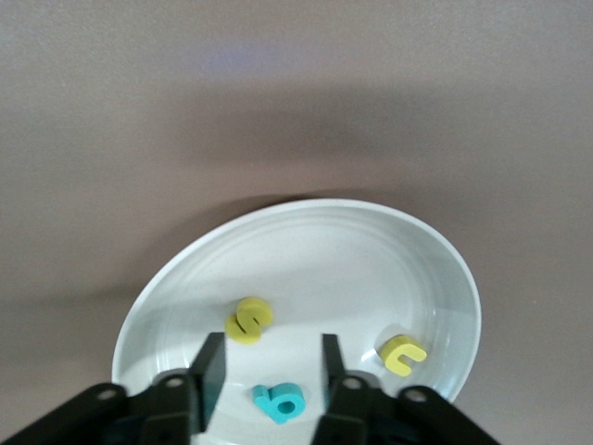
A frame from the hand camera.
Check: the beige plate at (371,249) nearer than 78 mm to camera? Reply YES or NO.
NO

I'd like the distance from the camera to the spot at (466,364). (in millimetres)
Around 216 mm

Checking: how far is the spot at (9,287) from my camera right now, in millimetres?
Around 171 mm

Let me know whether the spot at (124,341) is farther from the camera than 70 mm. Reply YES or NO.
YES

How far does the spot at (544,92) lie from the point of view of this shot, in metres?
Around 0.187 m

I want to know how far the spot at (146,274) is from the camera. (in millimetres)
Around 182 mm

